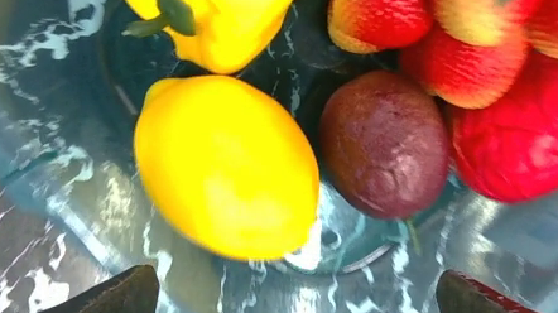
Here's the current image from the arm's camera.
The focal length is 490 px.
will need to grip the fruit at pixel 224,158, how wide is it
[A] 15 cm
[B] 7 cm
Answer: B
